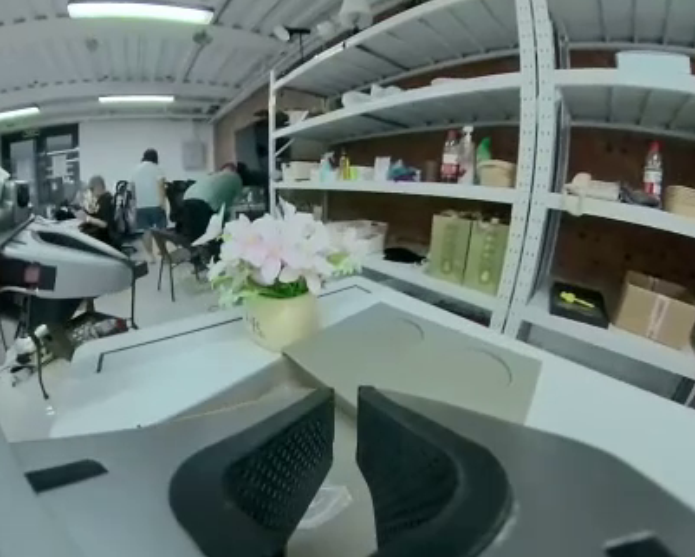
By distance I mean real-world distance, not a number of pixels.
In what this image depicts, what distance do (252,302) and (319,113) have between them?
2.008 meters

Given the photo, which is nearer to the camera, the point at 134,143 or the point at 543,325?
the point at 543,325

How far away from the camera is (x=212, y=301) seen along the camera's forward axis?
2304mm

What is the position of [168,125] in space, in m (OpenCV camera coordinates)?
(-3.988, -3.359, 4.605)

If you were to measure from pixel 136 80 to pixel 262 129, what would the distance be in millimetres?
3105

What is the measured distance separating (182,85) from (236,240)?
530.4 cm

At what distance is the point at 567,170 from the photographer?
1082 millimetres

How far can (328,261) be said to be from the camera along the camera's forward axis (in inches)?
13.82

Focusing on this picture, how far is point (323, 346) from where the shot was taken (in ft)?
0.957

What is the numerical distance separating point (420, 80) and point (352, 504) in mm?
2146

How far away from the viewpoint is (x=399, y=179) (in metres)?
1.273

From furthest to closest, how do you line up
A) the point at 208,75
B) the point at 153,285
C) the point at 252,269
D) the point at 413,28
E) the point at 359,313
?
the point at 208,75 > the point at 153,285 > the point at 413,28 > the point at 359,313 > the point at 252,269

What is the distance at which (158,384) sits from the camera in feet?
0.894

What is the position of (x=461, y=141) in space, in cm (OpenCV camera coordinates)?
(49.5, -58.3, 98.9)

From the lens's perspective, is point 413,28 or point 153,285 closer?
point 413,28

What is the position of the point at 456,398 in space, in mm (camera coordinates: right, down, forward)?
(98, 108, 217)

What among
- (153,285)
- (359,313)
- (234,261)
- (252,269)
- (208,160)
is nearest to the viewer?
(234,261)

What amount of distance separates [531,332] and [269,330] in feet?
4.922

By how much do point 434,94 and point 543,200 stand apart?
2.052 feet

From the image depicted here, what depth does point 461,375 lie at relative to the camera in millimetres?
244

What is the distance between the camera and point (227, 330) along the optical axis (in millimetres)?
404

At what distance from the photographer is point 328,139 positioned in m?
2.196

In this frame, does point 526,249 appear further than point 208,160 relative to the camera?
No
